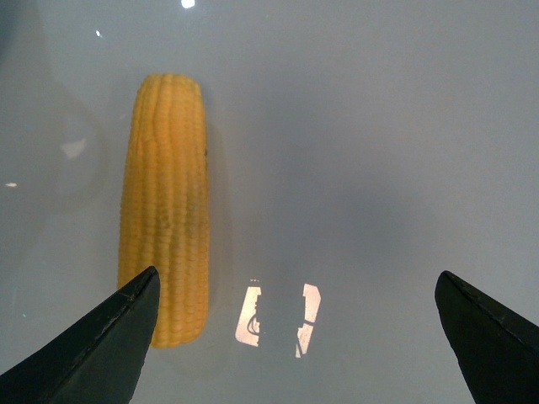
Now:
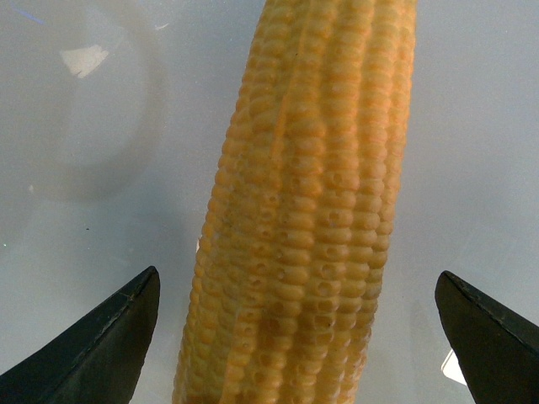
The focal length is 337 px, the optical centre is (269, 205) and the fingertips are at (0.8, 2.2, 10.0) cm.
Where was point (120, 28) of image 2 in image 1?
[89, 127]
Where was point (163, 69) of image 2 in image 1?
[108, 149]
